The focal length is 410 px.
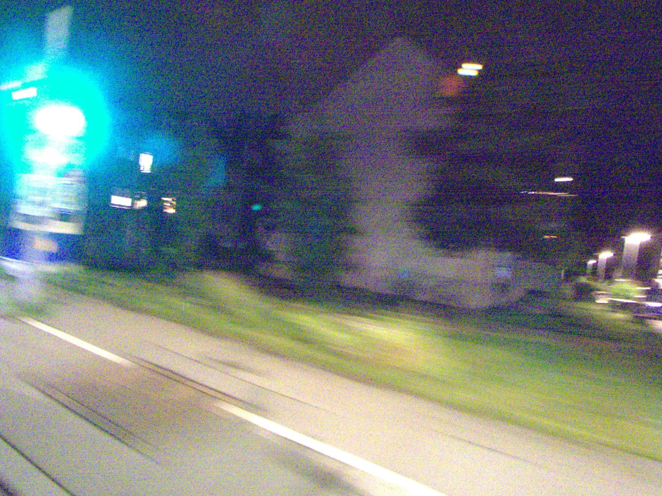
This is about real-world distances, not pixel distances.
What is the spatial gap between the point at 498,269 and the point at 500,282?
57 cm

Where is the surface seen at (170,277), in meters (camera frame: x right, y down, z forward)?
(-4.02, 0.73, 10.29)

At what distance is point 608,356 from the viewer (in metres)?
8.15

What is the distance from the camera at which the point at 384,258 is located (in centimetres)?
1739

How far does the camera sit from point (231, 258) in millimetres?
25730

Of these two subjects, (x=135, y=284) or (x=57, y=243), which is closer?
(x=57, y=243)

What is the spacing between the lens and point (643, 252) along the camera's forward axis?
6501cm

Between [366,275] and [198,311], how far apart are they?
11.9 meters

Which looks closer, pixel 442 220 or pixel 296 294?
pixel 442 220

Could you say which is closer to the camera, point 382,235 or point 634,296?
point 382,235

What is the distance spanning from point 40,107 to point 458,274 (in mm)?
13883

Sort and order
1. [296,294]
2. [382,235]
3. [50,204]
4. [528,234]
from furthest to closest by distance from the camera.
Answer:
[382,235] → [296,294] → [50,204] → [528,234]

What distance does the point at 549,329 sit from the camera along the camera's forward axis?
12.5 meters

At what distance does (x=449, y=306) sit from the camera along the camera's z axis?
15751 mm

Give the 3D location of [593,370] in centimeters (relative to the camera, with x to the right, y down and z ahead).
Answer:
(402, 181, 613)

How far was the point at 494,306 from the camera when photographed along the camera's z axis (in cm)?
1726

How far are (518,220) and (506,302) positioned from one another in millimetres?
13605

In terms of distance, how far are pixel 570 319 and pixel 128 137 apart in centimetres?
2887

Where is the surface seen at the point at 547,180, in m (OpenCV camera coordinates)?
(4.11, -1.25, 7.71)

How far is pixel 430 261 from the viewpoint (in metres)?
16.4

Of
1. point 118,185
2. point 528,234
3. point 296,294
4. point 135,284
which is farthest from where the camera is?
point 118,185

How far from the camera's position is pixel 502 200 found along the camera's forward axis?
803cm

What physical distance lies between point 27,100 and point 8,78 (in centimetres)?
27
